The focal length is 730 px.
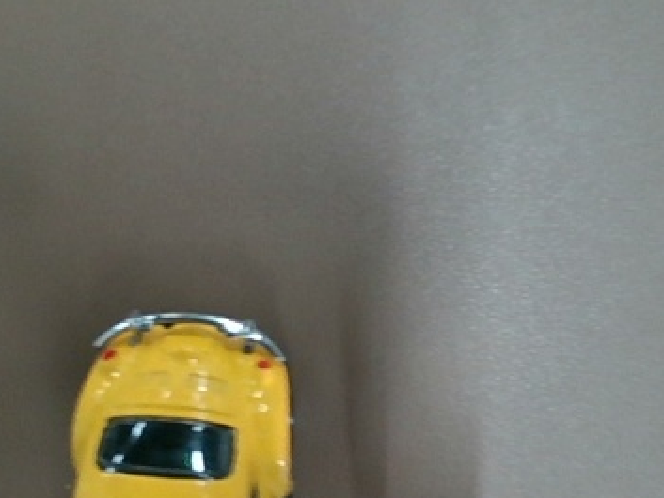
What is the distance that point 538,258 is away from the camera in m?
0.160

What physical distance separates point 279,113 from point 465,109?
0.130 ft

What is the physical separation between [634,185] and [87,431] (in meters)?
0.122

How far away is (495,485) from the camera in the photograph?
0.161 meters

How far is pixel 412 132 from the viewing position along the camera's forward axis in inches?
6.30

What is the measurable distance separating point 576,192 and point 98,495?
0.375 feet

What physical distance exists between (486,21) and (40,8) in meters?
0.097

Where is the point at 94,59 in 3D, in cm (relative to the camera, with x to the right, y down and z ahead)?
(-5.3, -4.2, 16.0)

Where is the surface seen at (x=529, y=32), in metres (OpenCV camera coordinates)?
(0.041, -0.045, 0.160)

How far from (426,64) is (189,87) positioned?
0.168 ft

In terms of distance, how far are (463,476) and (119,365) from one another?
0.260 feet

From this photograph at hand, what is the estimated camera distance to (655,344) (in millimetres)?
161

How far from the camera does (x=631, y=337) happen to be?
0.161m

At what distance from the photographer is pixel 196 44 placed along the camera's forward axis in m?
0.160

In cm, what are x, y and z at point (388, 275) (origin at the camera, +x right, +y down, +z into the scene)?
(1.2, 0.6, 16.1)

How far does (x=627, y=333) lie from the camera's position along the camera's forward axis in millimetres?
161

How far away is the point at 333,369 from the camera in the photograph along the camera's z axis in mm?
161

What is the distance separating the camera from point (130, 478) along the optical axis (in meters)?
0.127
